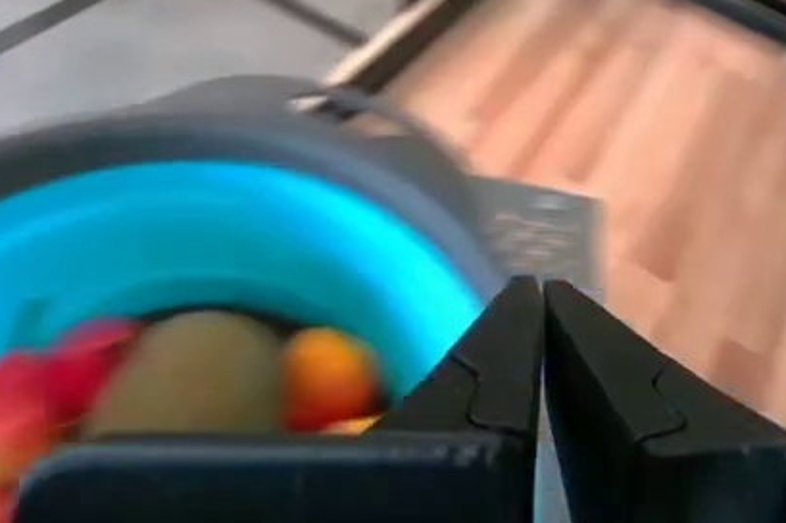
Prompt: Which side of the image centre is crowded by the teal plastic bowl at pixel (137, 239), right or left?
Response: left

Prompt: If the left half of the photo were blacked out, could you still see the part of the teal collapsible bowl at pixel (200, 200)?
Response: no

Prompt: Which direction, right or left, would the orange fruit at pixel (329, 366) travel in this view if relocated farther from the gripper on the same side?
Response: left

